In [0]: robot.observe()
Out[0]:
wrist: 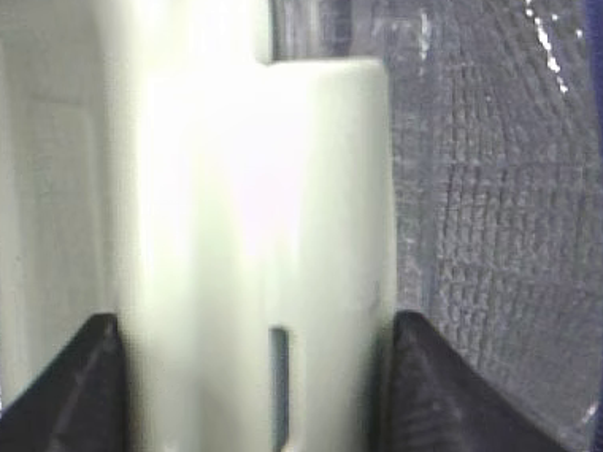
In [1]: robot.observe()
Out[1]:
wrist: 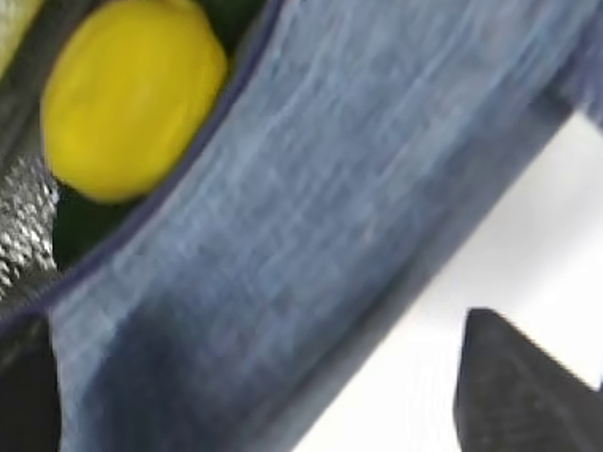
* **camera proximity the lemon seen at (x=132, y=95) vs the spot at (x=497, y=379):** spot at (x=497, y=379)
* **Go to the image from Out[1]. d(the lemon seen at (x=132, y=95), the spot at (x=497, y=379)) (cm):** 13.8
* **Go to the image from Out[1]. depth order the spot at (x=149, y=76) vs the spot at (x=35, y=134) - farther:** spot at (x=35, y=134)
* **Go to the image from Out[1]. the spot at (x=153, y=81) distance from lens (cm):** 20.7
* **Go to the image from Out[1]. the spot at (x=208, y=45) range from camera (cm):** 21.6
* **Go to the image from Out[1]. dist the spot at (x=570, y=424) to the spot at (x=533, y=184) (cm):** 18.8
